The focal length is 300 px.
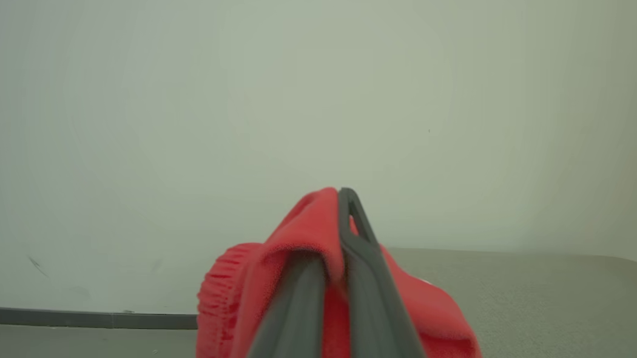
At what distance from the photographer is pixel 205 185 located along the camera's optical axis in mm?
625

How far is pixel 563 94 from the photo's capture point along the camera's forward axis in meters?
0.658

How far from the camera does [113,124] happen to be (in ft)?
1.849

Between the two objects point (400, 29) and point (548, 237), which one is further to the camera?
point (548, 237)

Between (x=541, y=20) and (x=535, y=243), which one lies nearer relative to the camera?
(x=541, y=20)

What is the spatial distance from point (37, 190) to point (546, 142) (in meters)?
1.100

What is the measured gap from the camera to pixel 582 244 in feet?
2.688

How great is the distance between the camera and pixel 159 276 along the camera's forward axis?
67.8 centimetres

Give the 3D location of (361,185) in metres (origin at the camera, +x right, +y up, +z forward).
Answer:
(0.095, -0.015, 0.665)

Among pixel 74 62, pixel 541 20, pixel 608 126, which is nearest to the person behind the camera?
pixel 74 62

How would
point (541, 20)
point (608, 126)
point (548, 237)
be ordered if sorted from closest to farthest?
1. point (541, 20)
2. point (608, 126)
3. point (548, 237)

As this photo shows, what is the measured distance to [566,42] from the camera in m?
0.619

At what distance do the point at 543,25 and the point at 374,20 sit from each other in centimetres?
35.6

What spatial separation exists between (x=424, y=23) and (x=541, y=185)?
1.619ft

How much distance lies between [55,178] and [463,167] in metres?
0.854

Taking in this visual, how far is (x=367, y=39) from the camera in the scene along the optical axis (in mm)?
570

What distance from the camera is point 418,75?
60.5 cm

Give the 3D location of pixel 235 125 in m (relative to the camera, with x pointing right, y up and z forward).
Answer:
(-0.163, 0.104, 0.594)

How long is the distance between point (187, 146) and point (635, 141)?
1.066 meters

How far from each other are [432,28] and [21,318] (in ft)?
3.585

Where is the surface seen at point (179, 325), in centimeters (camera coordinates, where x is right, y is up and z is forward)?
(-33.9, -35.9, 72.1)

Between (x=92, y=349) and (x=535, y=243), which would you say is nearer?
(x=92, y=349)

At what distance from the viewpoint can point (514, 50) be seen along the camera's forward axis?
612 millimetres
